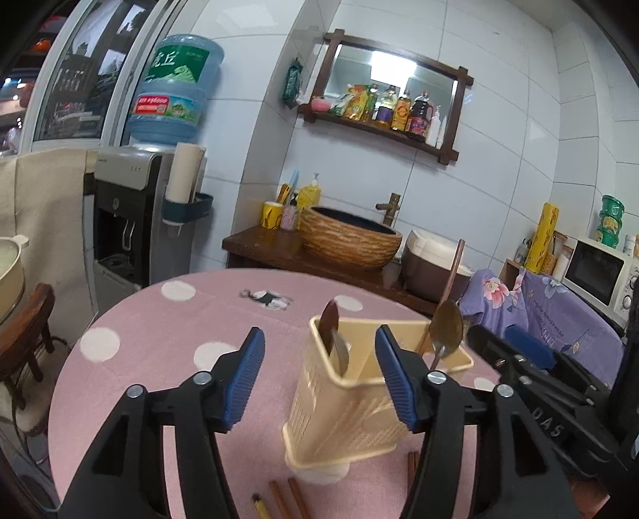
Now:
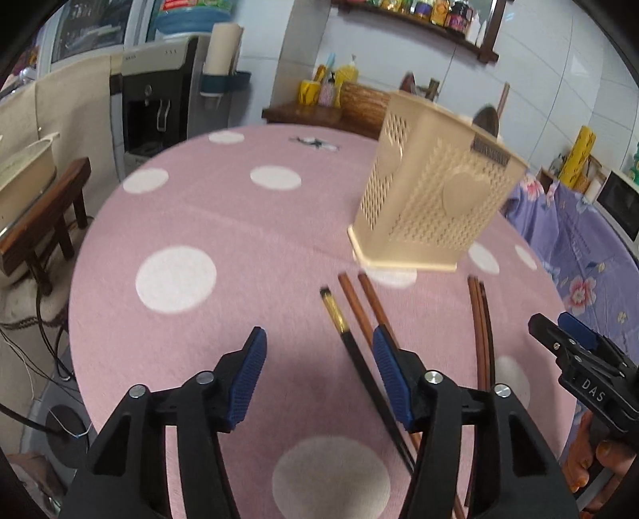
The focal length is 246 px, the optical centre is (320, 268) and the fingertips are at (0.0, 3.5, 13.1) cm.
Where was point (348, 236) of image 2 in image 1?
[282, 436]
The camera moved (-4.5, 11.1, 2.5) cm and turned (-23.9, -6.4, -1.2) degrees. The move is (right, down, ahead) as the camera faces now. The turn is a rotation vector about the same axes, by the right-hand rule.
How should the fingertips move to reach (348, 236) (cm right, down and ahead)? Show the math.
Same point in image 1: (282, 436)
Lens distortion: too large to triangulate
Estimated depth ≈ 25.5 cm
Right of the camera = (x − centre x) × depth ÷ focal length = (348 − 320) × 25.5 ÷ 246 = 2.9 cm
Down from the camera = (y − centre y) × depth ÷ focal length = (236 − 268) × 25.5 ÷ 246 = -3.3 cm
Offset = (right, down, depth) − fingertips = (2.9, -3.3, 25.5) − (0.0, 3.5, 13.1) = (2.9, -6.8, 12.4) cm
Between the fingers? no
